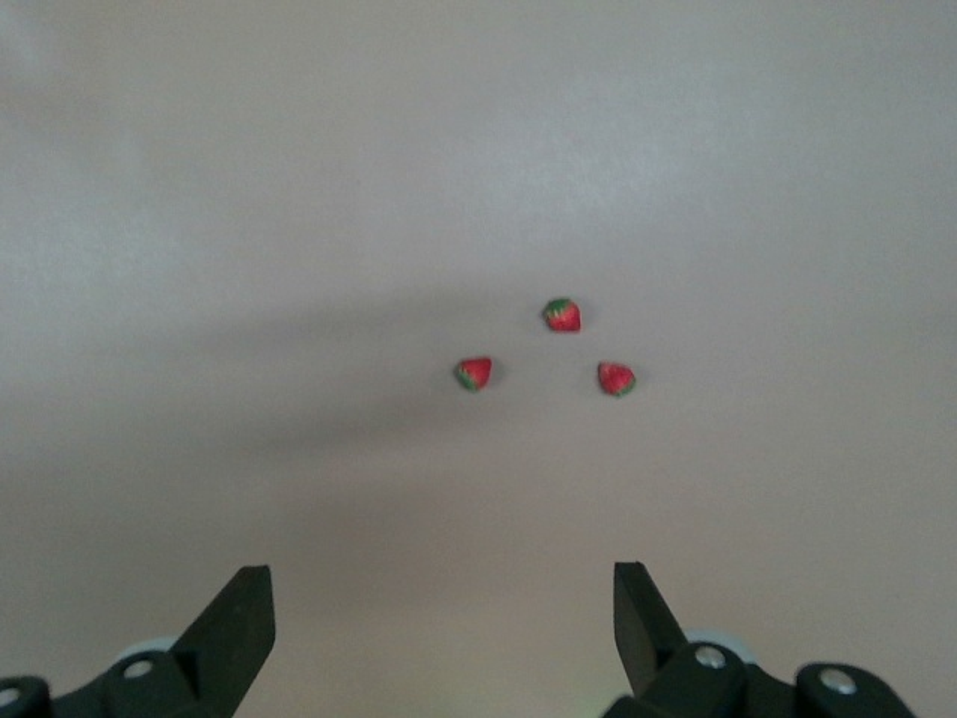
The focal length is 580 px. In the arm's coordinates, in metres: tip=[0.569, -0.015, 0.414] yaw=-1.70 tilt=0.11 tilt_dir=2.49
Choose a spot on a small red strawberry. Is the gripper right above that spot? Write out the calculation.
Small red strawberry: at (562, 314)
Spot straight below the gripper: (490, 331)
Error right in the picture: about 0.069 m
Error up in the picture: about 0.018 m
Picture right, in the arm's axes = (cos(yaw), sin(yaw)) = (cos(-1.70), sin(-1.70)) = (-0.129, -0.992)
Picture up, in the arm's axes = (-sin(yaw), cos(yaw)) = (0.992, -0.129)
Move = error right * picture right + error up * picture up = 0.069 * (-0.129, -0.992) + 0.018 * (0.992, -0.129) = (0.009, -0.071) m
Goal = tip + move = (0.569, -0.015) + (0.009, -0.071) = (0.578, -0.086) m
Length of the move = sqrt(0.009^2 + (-0.071)^2) = 0.072 m
Lined up (within 0.02 m)? 0.072 >= 0.02, so no
